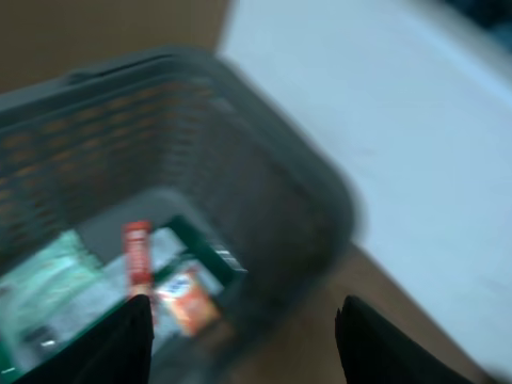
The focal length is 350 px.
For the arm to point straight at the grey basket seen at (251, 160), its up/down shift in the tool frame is 83 mm down.
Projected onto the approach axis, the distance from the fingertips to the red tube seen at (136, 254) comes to 335 mm.
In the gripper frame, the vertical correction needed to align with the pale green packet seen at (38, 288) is 226 mm down.
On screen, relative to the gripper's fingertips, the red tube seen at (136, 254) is higher.
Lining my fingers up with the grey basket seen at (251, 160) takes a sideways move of 10 mm right.
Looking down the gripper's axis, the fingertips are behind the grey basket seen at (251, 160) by 337 mm.
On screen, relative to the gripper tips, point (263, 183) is higher.
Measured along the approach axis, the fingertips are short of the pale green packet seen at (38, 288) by 262 mm.
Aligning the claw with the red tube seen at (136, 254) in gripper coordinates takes 153 mm left and 226 mm down.
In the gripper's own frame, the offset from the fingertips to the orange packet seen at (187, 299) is 75 mm left, 261 mm down and 283 mm forward.
